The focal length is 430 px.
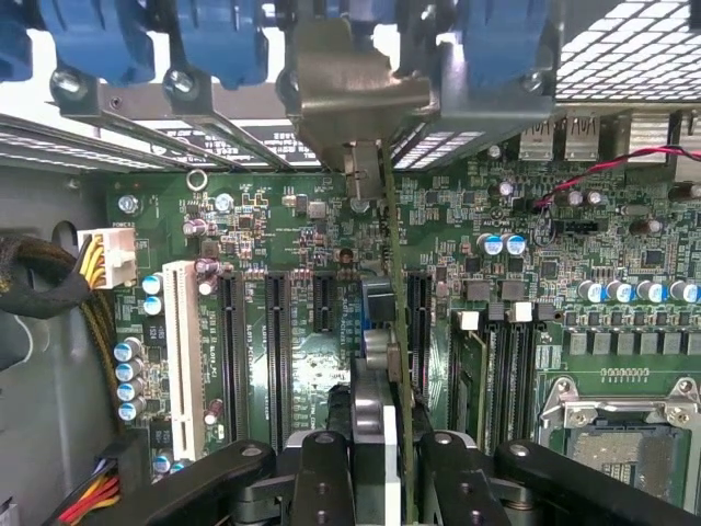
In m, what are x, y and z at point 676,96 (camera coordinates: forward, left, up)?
(0.139, -0.106, 0.056)

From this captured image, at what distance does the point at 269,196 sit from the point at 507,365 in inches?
5.04

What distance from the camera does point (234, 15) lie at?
61 mm

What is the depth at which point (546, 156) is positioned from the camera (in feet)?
0.550

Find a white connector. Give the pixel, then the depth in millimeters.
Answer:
(107, 258), 166 millimeters

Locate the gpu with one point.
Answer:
(395,329)

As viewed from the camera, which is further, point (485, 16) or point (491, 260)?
point (491, 260)

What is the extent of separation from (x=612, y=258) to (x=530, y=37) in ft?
0.511

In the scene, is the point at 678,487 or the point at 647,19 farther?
the point at 678,487

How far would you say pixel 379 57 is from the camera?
0.074 meters

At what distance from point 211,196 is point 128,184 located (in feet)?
0.118

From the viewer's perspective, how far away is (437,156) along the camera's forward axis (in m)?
0.130

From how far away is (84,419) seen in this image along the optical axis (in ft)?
0.594

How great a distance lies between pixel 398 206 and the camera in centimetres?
18.5

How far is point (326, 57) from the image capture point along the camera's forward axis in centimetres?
7.3

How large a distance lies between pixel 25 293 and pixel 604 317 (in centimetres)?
22.1

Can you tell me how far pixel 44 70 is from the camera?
7.4 centimetres

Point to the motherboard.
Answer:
[286, 218]

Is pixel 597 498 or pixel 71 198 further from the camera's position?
pixel 71 198

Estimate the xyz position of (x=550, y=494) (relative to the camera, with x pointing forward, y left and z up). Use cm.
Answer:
(8.6, -4.0, -4.6)
